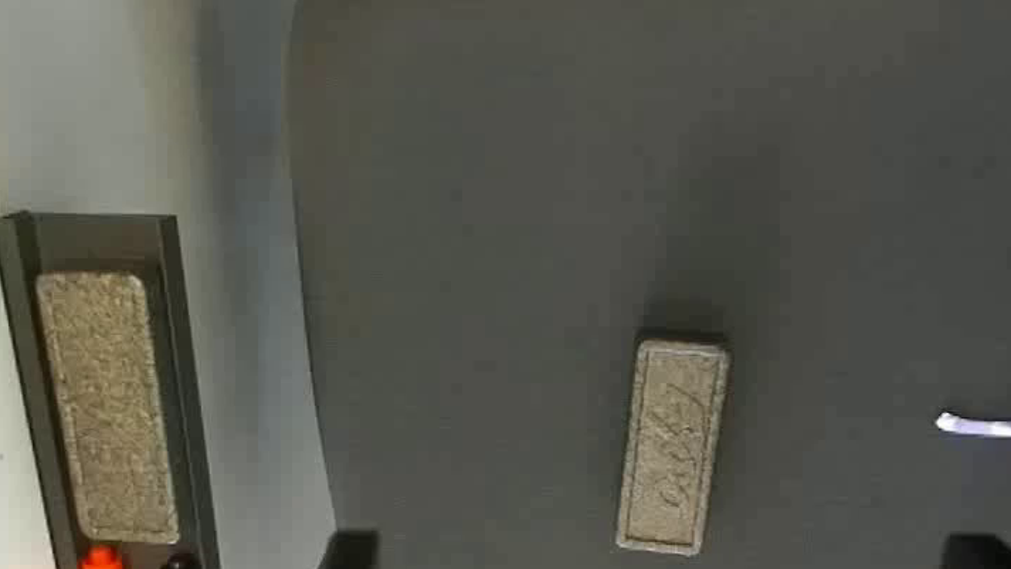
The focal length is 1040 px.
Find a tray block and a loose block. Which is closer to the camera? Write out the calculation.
Tray block: at (108, 406), depth: about 46.7 cm
Loose block: at (672, 449), depth: about 59.1 cm
Compare the depths: 46.7 < 59.1
Answer: tray block
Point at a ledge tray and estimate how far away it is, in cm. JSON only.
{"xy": [101, 237], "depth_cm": 45.9}
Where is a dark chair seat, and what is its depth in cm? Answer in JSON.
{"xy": [477, 190], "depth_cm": 57.5}
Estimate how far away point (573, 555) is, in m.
0.639
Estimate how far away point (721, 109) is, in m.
0.537
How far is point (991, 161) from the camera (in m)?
0.525
